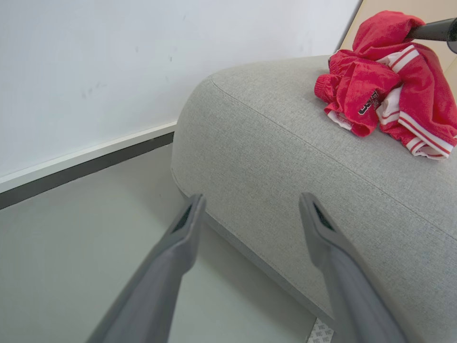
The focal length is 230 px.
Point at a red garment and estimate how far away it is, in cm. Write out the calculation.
Position in the image: (385, 87)
Endpoints: (331, 57), (453, 99)
Apparent size = √((453 − 331)² + (99 − 57)²) = 129 px
True size ≈ 19.2 cm
Depth = focal length × true size ÷ apparent size = 230 × 19.2 ÷ 129 = 34.2 cm
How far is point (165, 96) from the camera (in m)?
0.616
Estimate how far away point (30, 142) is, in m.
0.414
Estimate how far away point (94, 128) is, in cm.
50.5
